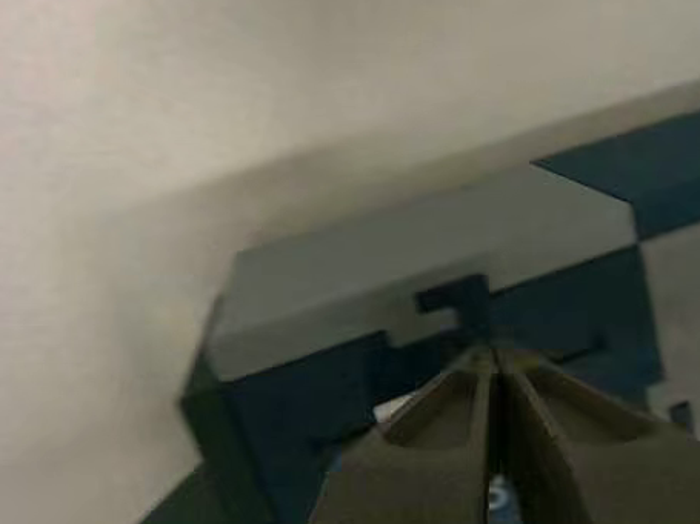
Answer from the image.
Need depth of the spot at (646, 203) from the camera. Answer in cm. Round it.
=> 15 cm
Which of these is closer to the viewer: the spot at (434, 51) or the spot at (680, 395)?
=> the spot at (680, 395)
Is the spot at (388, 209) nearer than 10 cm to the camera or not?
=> nope
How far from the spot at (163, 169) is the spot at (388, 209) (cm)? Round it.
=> 7 cm
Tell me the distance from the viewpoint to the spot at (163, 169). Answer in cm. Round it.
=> 22 cm
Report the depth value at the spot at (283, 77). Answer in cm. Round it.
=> 22 cm
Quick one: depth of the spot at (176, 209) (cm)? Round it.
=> 22 cm
